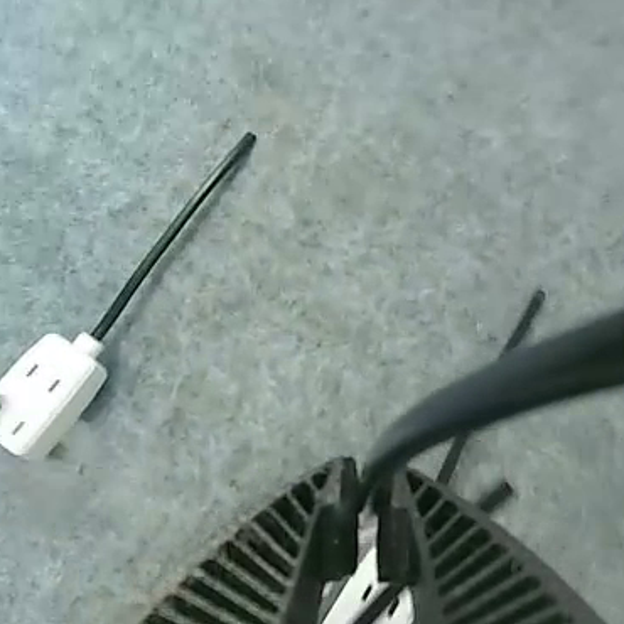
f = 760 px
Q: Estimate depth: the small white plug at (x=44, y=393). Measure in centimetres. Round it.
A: About 32 centimetres from the camera.
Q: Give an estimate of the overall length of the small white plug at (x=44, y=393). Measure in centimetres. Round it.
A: Estimated 6 centimetres.
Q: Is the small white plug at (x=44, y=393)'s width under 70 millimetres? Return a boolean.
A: true
